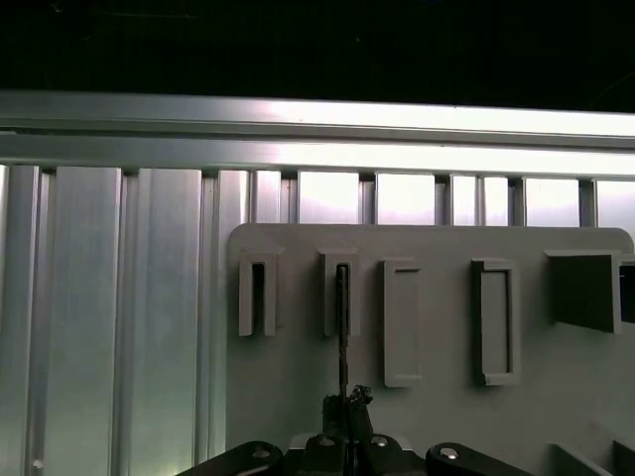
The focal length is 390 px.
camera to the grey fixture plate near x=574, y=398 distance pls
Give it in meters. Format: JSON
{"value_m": 0.196}
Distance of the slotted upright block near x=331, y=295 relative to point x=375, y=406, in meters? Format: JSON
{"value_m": 0.059}
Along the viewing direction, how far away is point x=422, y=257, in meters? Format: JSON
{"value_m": 0.194}
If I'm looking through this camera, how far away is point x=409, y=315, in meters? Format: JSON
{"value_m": 0.184}
